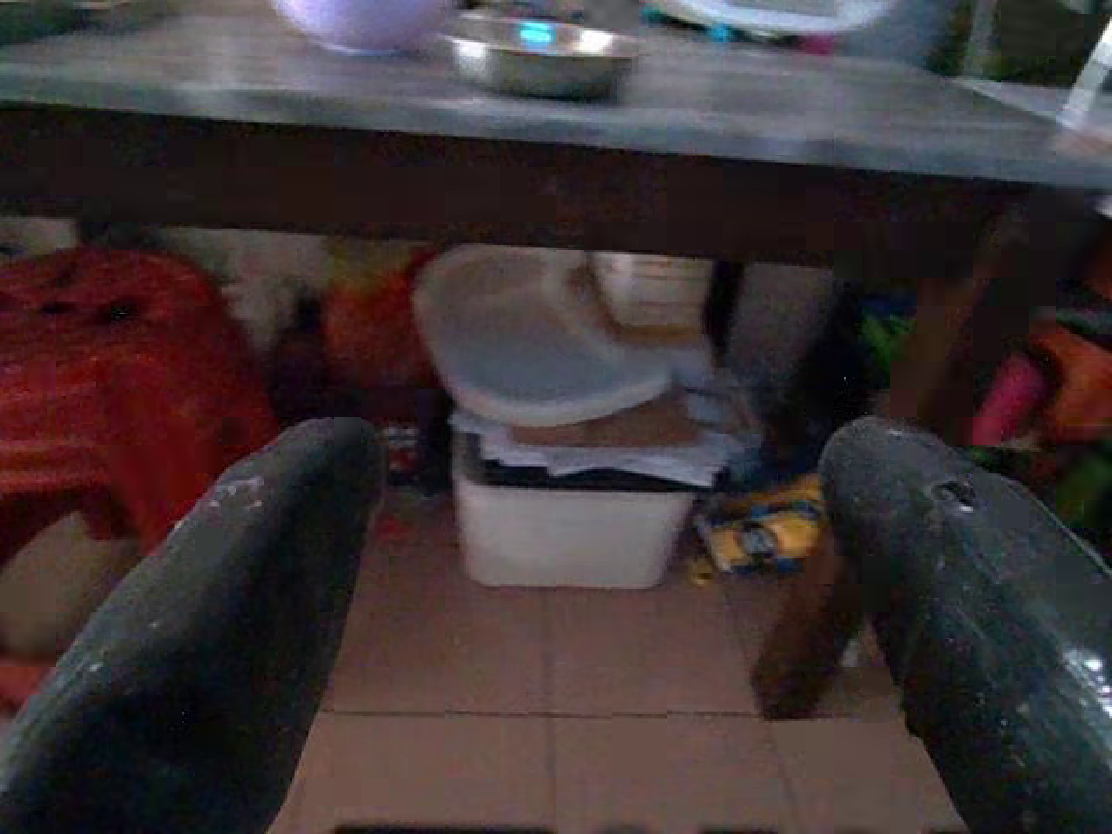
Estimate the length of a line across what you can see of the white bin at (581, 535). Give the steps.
Real size ≈ 31.2 cm
Edge pixels: (457, 506), (670, 557)
Size in the image = √((670 - 457)² + (557 - 506)²) = 219 px
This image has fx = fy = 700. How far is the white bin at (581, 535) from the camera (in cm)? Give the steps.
Depth = focal length · real size / size in the image = 700 · 31.2 / 219 = 99.7 cm
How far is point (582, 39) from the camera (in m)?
0.500
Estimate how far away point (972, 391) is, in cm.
57.9
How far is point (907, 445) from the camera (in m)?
0.087
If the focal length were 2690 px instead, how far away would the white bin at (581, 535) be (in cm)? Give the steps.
Depth = focal length · real size / size in the image = 2690 · 31.2 / 219 = 383.2 cm
